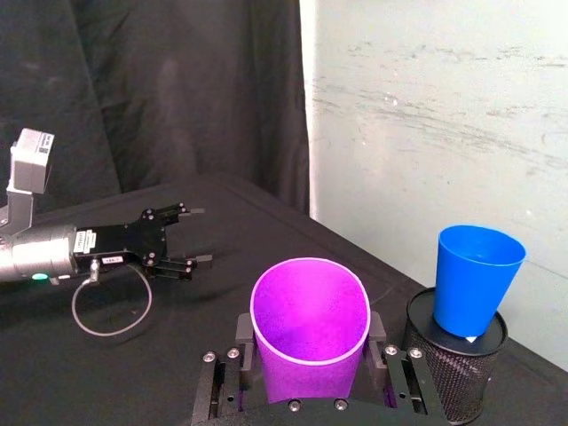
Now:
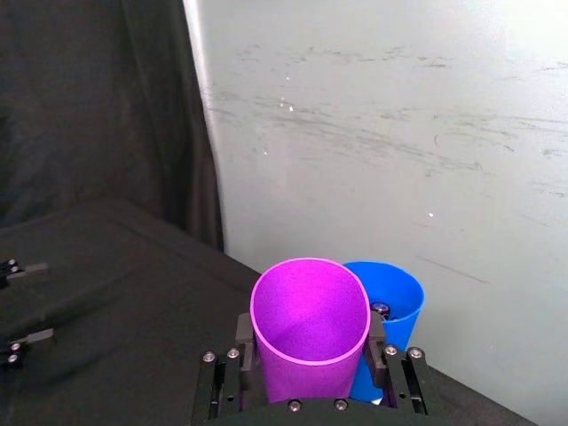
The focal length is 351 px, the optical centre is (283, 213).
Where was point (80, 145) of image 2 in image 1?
[206, 124]
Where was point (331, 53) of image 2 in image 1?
[443, 51]
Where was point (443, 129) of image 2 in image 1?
[553, 128]
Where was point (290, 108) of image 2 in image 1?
[394, 102]
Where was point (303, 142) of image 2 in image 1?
[403, 134]
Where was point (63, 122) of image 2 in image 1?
[196, 104]
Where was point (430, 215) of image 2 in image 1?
[528, 213]
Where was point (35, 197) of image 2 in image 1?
[168, 165]
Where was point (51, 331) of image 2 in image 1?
[210, 256]
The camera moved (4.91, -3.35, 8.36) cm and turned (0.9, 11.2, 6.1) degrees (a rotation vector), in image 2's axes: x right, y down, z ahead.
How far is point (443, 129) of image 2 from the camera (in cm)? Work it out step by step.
Match in image 1: (553, 128)
Lens distortion: small
With the camera's turn undone = (553, 128) rotated by (-0.9, -11.2, -6.1) degrees = (448, 122)
Shift in y = 122 - 129 = -7 px, too small to triangulate
Depth by eye ≈ 52.7 cm
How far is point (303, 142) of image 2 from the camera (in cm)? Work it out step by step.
Match in image 1: (403, 134)
Lens distortion: small
With the camera's turn undone = (403, 134) rotated by (-0.9, -11.2, -6.1) degrees = (322, 135)
Shift in x = 322 - 303 = 19 px
Pixels from centre = 322 - 283 = 39 px
Depth = (focal length * move right - pixels from centre * move ahead) / shift = (351 * 4.91 - 39 * 8.36) / 19 = (1723.41 - 326.04) / 19 = 1397.37 / 19 = 73.5 cm
